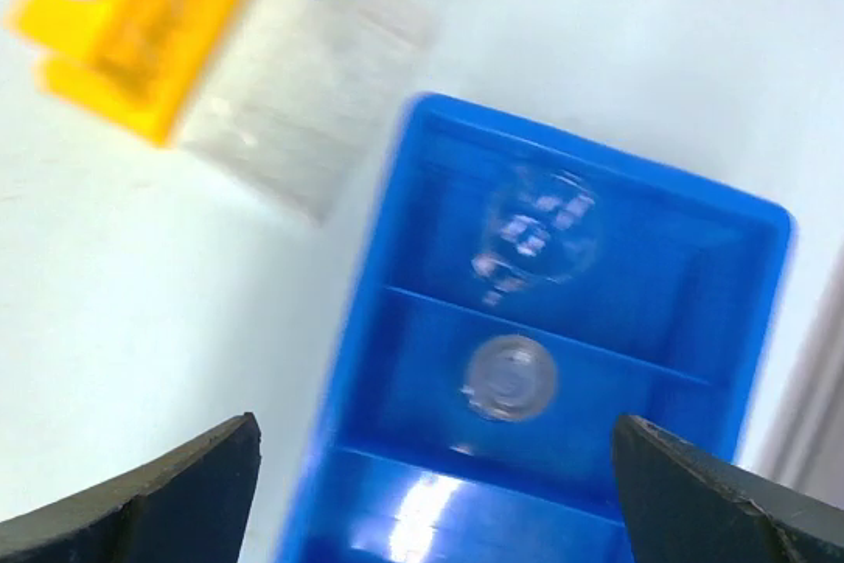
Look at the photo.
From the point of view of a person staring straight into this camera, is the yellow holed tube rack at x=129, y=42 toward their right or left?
Right.
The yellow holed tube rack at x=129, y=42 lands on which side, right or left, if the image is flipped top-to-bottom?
Left.
